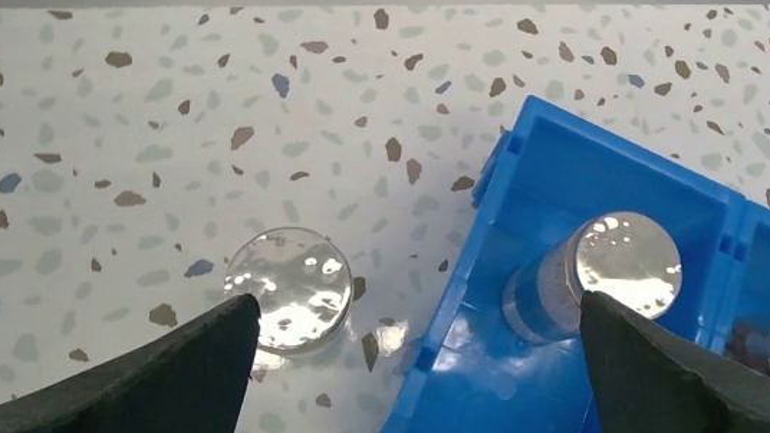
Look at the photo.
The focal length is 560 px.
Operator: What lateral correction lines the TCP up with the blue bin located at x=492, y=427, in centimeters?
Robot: 3.7 centimetres to the right
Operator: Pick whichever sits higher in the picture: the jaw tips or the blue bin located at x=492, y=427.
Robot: the jaw tips
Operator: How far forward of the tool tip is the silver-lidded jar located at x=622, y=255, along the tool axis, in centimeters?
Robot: 8.8 centimetres
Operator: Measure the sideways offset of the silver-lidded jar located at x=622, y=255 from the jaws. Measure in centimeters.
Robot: 9.4 centimetres to the right
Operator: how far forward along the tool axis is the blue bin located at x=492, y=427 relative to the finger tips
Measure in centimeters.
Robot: 6.5 centimetres
